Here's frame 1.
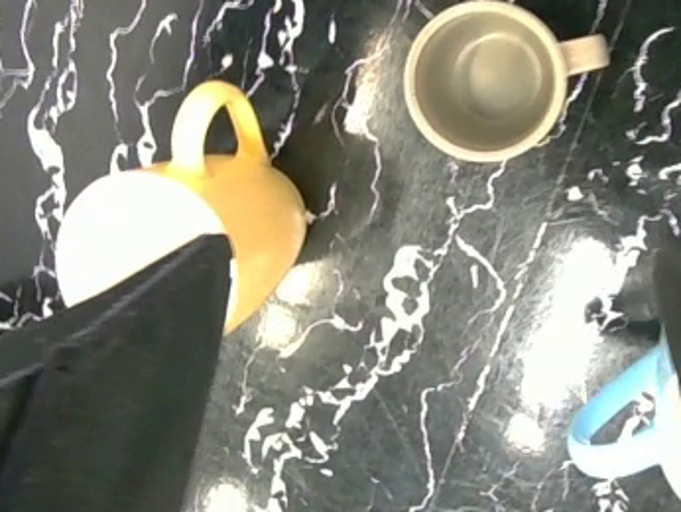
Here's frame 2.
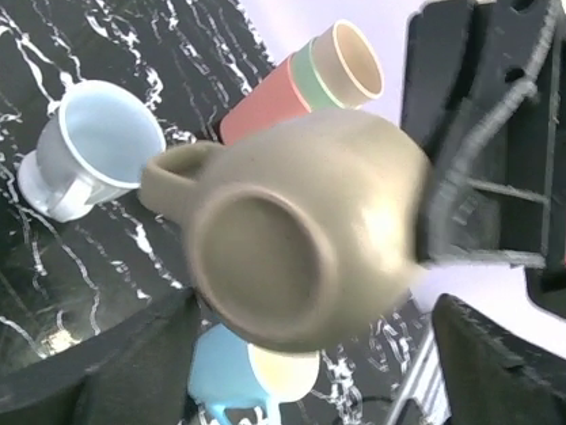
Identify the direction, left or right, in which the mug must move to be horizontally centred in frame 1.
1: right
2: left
2
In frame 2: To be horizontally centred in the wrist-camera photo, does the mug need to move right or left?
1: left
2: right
2
